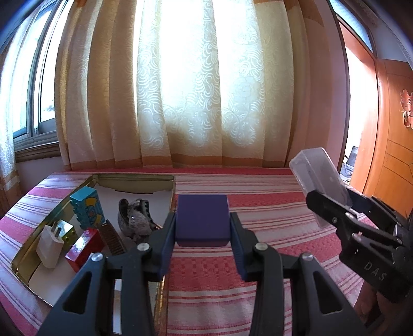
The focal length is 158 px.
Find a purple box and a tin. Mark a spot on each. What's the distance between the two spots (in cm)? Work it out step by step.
Purple box: at (202, 220), depth ≈ 10.5 cm
Tin: at (164, 195), depth ≈ 31.3 cm
Offset in the image plane ≈ 7.6 cm
Depth offset = 31.3 - 10.5 = 20.8 cm
Total distance = √(offset in the image plane² + depth offset²) = √(7.6² + 20.8²) = 22.1 cm
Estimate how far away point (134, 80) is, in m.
0.356
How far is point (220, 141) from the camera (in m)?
0.470
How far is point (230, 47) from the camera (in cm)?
34.9
